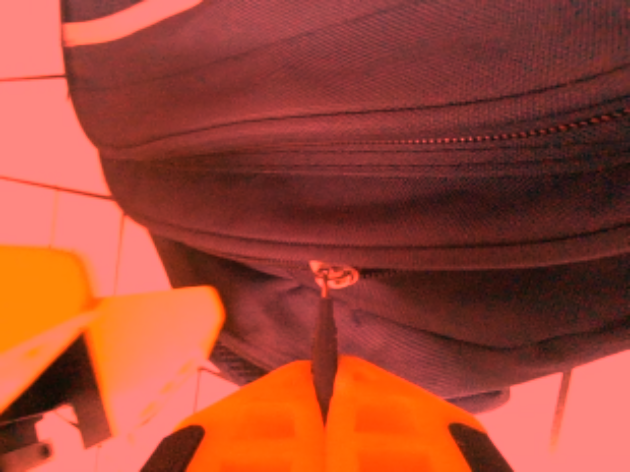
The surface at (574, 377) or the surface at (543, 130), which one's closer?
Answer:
The surface at (543, 130).
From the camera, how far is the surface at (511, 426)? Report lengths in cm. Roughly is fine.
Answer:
17 cm.
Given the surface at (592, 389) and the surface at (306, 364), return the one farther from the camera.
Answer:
The surface at (592, 389).
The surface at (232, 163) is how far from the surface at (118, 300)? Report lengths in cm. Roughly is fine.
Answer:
8 cm.
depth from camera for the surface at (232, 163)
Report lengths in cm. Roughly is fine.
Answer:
15 cm.
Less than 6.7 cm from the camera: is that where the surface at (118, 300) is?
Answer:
Nope.
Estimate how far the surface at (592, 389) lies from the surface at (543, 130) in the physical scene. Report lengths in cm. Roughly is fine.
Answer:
12 cm.
